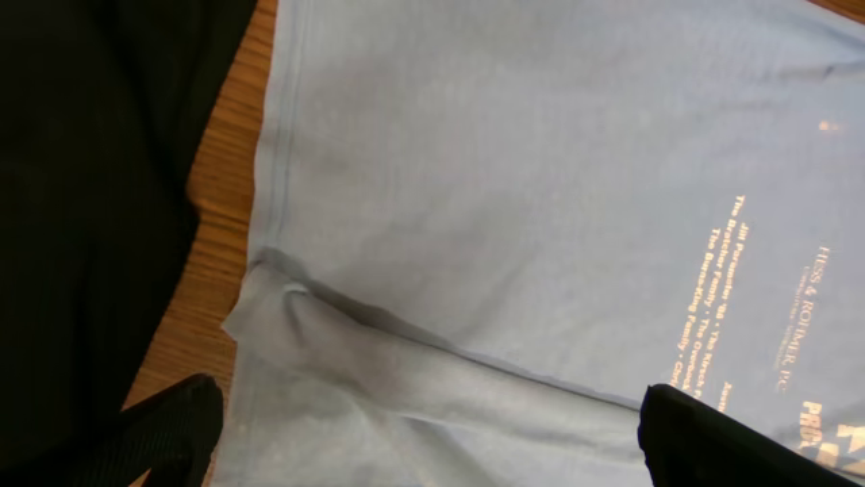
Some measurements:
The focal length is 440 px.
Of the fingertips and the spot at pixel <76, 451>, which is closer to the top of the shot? The fingertips are nearer the top of the shot than the spot at pixel <76, 451>.
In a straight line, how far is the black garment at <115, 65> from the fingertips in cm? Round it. The fingertips are 21 cm from the black garment at <115, 65>.
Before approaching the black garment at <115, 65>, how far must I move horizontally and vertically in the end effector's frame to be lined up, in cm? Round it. The sideways and vertical offset from the gripper's axis to the black garment at <115, 65> is 14 cm to the left and 6 cm up.
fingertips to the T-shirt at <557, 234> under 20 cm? yep
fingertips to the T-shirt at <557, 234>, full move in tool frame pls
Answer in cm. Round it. Using the gripper's own axes, the move from the fingertips to the T-shirt at <557, 234> is 7 cm to the right, 3 cm down and 15 cm forward.
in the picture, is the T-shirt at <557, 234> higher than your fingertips Yep.
